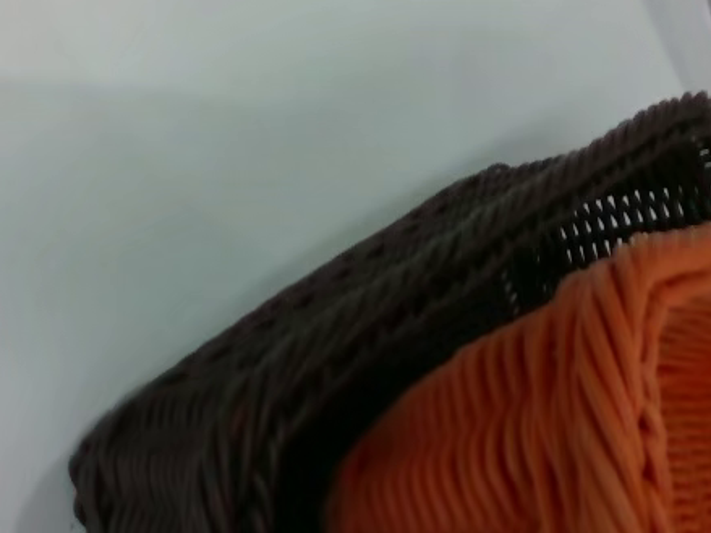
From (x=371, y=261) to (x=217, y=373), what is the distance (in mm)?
85

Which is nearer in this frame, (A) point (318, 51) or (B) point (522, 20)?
(A) point (318, 51)

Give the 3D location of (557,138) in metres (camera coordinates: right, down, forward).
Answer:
(0.097, -0.062, 0.477)

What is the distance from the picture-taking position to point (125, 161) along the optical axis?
11.69 inches

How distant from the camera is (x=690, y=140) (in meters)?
0.385

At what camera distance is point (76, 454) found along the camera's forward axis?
280 mm

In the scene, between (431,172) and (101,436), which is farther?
(431,172)

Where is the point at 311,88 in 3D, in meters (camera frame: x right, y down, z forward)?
(-0.016, -0.065, 0.356)

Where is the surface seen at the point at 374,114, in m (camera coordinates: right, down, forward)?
(0.008, -0.059, 0.380)

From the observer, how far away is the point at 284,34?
1.137 ft

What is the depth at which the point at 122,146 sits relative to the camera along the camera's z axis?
296mm

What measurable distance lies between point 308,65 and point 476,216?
11.3cm

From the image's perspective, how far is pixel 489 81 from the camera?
1.434 ft

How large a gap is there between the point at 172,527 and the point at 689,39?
1.547 ft

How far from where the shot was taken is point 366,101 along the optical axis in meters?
0.377

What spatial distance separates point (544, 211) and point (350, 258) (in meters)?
0.078

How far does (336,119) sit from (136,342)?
0.390ft

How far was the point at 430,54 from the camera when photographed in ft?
1.333

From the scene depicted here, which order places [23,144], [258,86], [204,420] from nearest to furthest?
[204,420] < [23,144] < [258,86]

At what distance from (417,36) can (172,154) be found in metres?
0.136

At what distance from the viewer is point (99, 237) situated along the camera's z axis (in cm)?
29.0

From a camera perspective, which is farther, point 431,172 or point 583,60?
point 583,60

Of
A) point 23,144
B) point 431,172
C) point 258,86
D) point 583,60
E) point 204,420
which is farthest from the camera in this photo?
point 583,60
